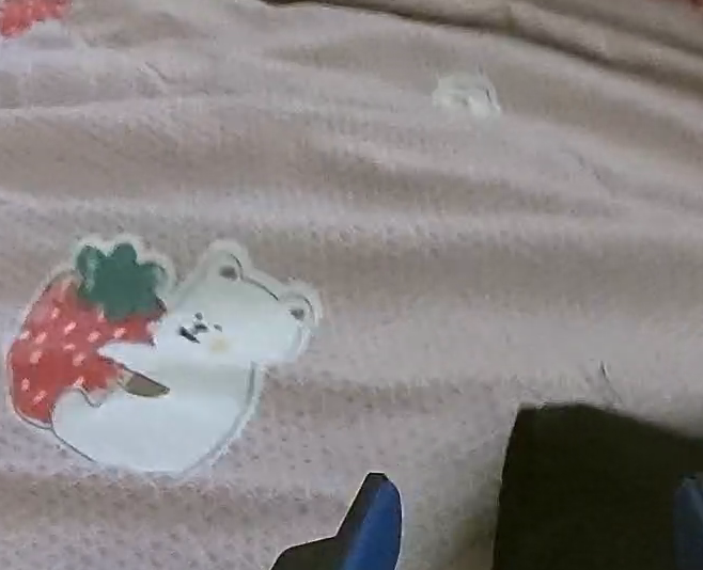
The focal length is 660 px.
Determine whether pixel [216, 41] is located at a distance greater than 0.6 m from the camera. No.
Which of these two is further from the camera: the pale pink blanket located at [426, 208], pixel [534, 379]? The pale pink blanket located at [426, 208].
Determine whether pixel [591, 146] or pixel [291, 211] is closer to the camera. Pixel [291, 211].
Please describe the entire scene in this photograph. A pale pinkish fabric with gentle folds fills most of the view, and a printed white bear hugging a red strawberry appears on the left. A dark object occupies the lower right corner. Blue and black gripper parts are visible along the bottom edge.
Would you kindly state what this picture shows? The picture shows a pale pinkish, wrinkled fabric printed with a white bear holding a strawberry, with a dark object and parts of a blue and black gripper near the bottom.
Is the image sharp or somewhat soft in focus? The image is somewhat soft, with fine details appearing slightly blurred.
